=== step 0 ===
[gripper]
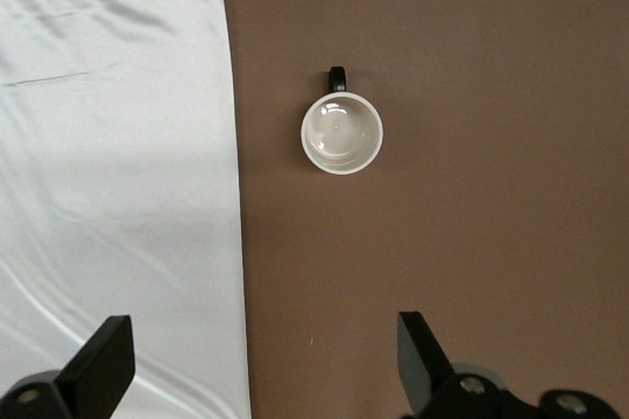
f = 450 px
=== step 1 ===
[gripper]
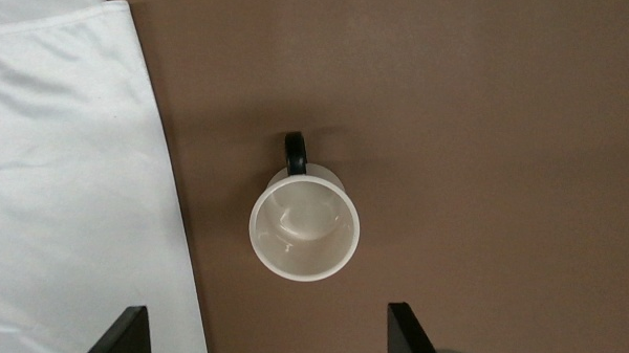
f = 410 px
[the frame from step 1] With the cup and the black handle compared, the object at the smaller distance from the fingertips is the black handle.
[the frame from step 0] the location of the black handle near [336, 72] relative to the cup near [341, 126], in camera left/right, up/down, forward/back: 11 mm to the left, 63 mm up and 43 mm back
